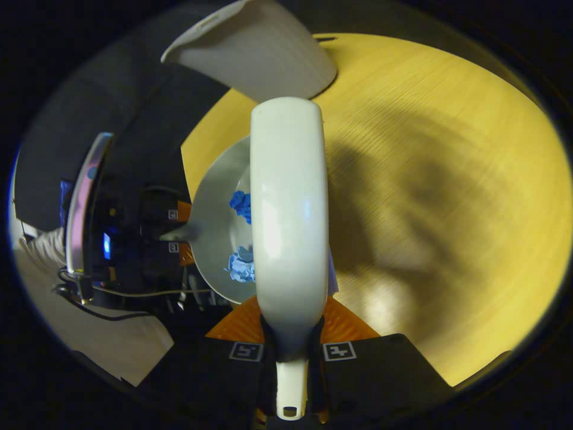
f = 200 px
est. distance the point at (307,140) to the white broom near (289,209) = 4 centimetres
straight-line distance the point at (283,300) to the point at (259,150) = 8 centimetres
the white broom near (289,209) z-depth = 9 centimetres
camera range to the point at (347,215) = 19 centimetres
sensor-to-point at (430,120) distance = 14 centimetres
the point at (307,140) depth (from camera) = 9 centimetres
